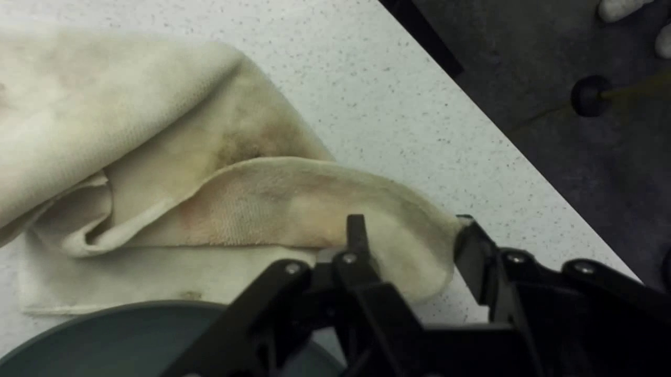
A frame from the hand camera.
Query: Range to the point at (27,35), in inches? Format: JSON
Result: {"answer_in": 7.9}
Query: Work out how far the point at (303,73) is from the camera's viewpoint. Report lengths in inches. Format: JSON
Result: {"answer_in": 8.8}
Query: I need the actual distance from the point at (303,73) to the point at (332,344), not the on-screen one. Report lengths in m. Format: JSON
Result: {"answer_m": 0.166}
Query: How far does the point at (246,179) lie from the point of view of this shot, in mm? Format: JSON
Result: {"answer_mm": 203}
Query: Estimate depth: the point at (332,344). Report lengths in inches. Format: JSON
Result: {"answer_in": 9.5}
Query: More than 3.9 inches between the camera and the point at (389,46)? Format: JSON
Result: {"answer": true}
